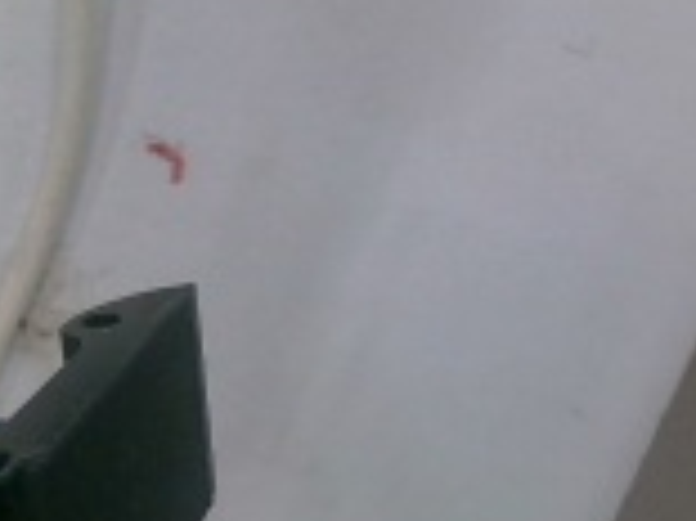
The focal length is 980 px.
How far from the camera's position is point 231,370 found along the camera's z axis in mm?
259

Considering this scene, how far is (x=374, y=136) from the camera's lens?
0.792 ft

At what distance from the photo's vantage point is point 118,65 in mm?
238

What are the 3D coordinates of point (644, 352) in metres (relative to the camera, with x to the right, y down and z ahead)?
(0.080, 0.025, 0.255)

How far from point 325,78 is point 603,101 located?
6.8 centimetres

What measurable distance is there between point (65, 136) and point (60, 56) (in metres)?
0.018

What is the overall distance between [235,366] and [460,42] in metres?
0.100

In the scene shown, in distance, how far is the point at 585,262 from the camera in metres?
0.249

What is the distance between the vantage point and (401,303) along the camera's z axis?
0.253 meters

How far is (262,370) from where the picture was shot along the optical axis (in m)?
0.259

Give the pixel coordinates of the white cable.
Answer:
(60,136)

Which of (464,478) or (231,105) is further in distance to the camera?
(464,478)

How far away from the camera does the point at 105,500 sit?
3.36 inches

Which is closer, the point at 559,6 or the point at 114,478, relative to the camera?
the point at 114,478

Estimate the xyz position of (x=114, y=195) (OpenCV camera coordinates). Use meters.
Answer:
(-0.056, -0.015, 0.246)

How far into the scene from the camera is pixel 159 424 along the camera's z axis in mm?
98
